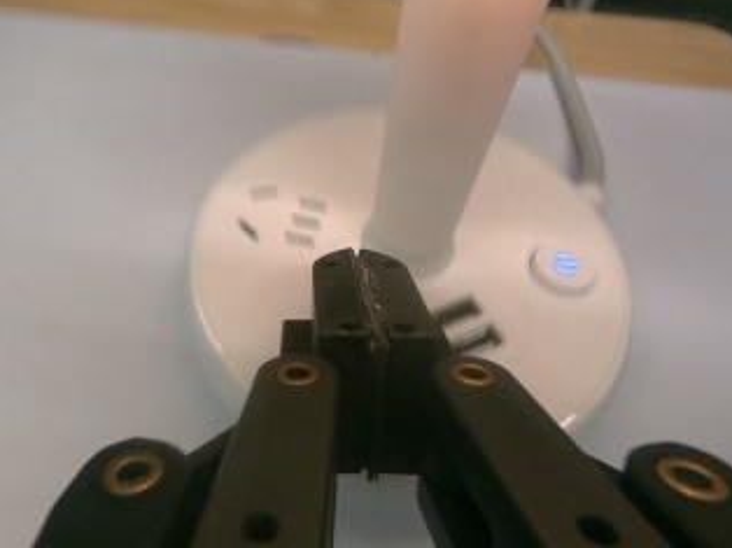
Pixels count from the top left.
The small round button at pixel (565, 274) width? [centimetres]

1.7cm

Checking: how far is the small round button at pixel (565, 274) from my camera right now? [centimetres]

12.8cm

